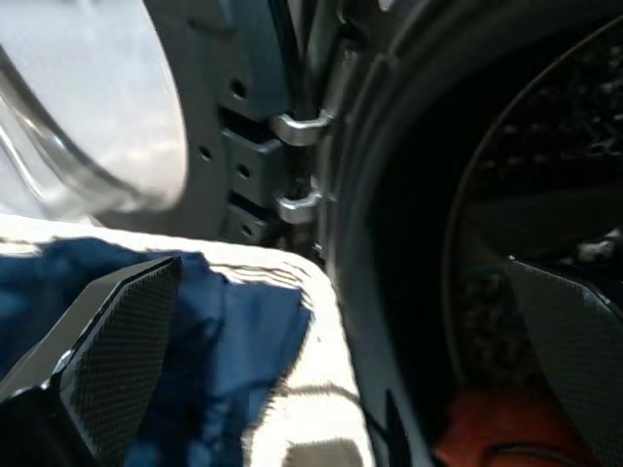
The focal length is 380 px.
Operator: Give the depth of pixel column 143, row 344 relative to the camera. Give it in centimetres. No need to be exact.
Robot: 9 centimetres
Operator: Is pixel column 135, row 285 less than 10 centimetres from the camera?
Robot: yes
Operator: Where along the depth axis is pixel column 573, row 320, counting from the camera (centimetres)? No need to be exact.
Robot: 8 centimetres
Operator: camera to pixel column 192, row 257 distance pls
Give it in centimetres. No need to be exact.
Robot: 26 centimetres
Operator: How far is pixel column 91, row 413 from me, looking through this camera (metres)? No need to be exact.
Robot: 0.07 metres
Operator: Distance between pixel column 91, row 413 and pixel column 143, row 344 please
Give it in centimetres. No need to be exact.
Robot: 2 centimetres
